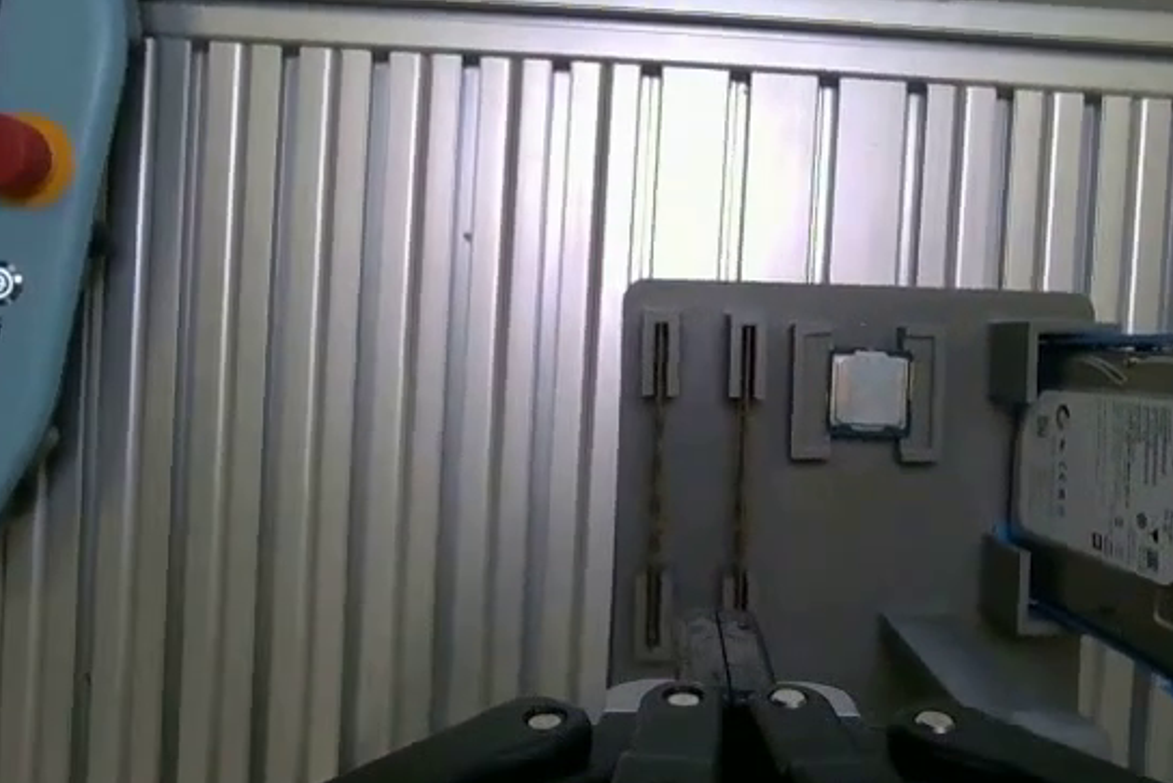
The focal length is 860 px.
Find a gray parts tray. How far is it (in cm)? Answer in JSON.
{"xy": [857, 523], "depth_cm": 37.1}
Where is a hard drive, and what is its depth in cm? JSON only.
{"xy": [1167, 529], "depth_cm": 26.5}
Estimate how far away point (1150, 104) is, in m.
0.38
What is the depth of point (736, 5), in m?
0.37
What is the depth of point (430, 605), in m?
0.38
